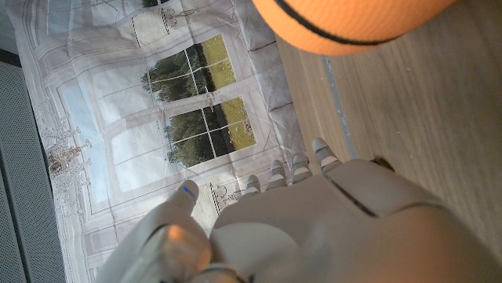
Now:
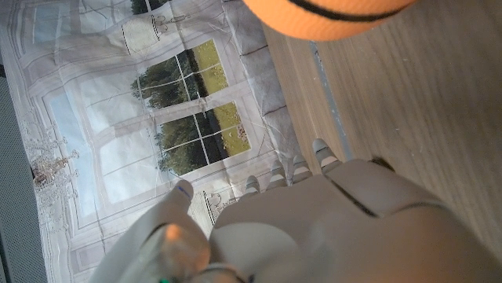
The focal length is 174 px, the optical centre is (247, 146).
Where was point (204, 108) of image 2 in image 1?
[211, 103]
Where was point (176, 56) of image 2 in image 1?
[185, 50]
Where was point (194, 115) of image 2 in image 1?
[202, 109]
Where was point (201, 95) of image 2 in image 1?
[209, 90]
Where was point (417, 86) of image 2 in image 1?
[418, 94]
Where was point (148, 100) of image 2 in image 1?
[158, 93]
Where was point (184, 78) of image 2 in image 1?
[193, 72]
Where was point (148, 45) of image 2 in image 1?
[158, 39]
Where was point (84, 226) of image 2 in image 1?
[97, 211]
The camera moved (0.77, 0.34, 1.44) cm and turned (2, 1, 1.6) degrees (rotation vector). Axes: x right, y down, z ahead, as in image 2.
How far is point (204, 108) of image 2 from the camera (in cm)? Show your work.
Match in image 1: (211, 103)
Lens distortion: small
With the camera's turn undone = (211, 103) rotated by (-2, -1, -1.6) degrees = (207, 110)
Disparity in x = 207 - 204 = 3 px, too small to triangulate
Depth by eye: about 52.4 cm
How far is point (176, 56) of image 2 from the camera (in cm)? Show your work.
Match in image 1: (185, 50)
Lens distortion: small, but non-square pixels can throw off triangulation
Depth by eye: about 55.1 cm
